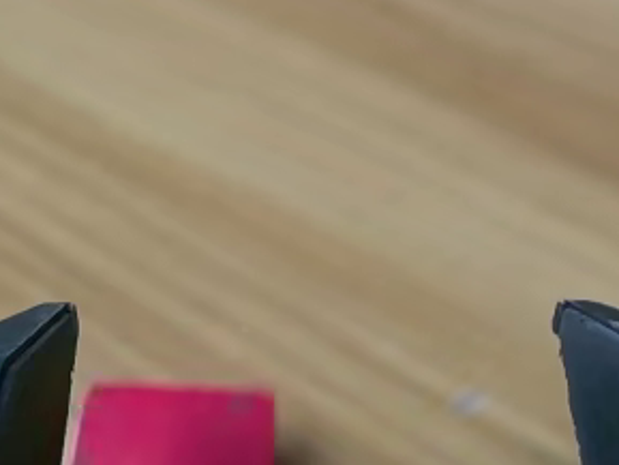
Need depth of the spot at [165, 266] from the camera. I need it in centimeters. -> 23.4 centimeters
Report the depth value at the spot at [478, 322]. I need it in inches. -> 8.9 inches
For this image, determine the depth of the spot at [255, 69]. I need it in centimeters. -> 27.5 centimeters
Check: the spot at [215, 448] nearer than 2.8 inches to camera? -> no
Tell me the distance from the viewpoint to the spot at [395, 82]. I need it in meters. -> 0.272 meters
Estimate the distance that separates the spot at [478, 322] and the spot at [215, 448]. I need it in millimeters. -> 89 millimeters
